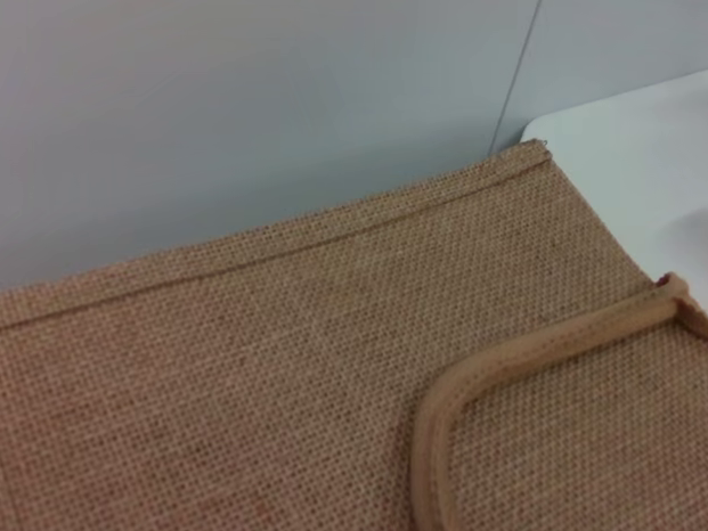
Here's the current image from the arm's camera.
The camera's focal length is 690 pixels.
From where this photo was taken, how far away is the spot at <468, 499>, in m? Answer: 0.23 meters
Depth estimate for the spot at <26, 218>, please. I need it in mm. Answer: 270 millimeters
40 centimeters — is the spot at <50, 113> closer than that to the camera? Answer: yes
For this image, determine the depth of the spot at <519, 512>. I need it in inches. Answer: 9 inches
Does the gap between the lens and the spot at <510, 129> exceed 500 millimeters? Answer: no
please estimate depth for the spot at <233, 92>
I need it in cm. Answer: 29 centimeters
